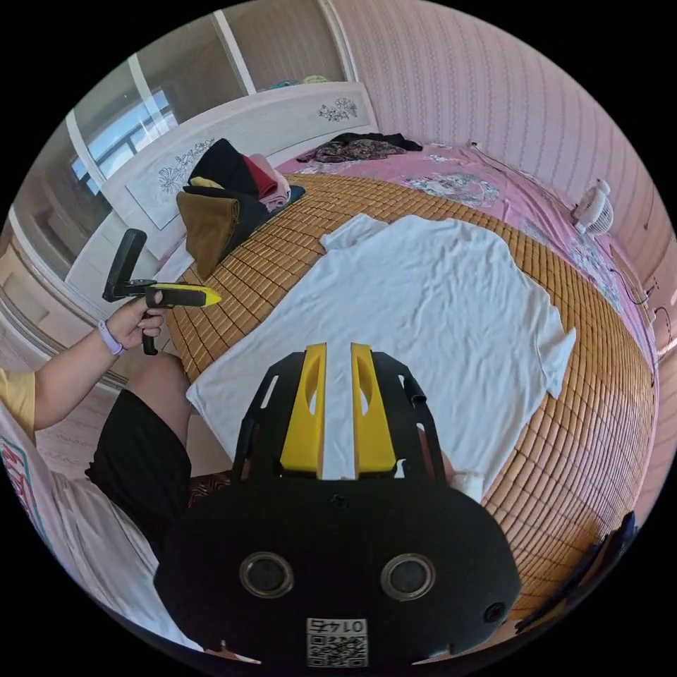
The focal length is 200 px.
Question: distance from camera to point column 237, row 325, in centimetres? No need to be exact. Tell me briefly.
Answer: Point column 237, row 325 lies at roughly 35 centimetres from the camera.

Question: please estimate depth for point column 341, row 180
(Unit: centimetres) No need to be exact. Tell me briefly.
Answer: Point column 341, row 180 appears at a camera distance of 58 centimetres.

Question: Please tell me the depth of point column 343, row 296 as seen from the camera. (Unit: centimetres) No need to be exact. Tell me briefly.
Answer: Point column 343, row 296 appears at a camera distance of 33 centimetres.

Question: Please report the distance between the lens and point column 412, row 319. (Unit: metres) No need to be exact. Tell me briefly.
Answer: Looking through the camera, point column 412, row 319 is about 0.29 metres away.

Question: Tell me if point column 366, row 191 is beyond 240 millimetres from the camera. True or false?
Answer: true

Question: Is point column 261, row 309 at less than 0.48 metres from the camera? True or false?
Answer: true

